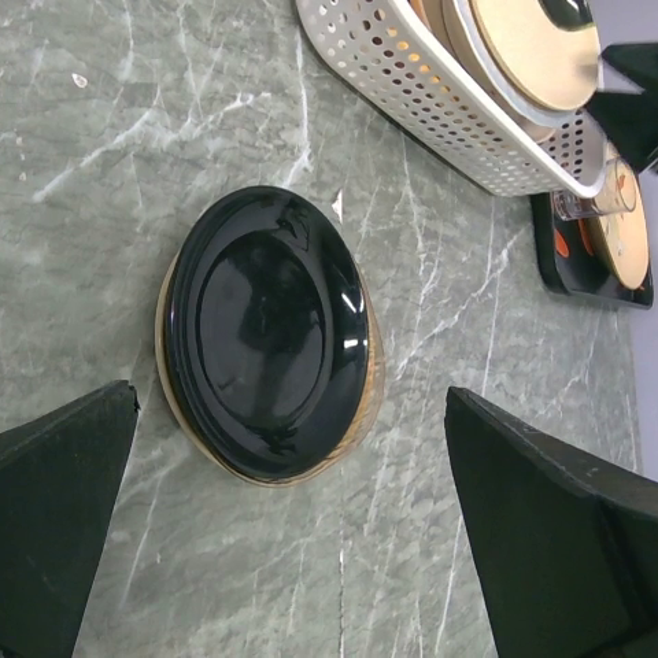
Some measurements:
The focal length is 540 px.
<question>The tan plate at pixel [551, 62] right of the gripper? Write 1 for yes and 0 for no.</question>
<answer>1</answer>
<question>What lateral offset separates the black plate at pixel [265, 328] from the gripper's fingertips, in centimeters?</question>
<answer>left: 2cm</answer>
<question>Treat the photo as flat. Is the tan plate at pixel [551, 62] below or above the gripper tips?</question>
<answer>above</answer>
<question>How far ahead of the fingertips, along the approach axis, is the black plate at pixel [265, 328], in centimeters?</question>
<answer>~11cm</answer>
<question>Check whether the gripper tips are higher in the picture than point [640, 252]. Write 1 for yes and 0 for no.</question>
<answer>0</answer>
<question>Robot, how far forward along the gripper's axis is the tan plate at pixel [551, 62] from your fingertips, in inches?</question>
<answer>~14in</answer>
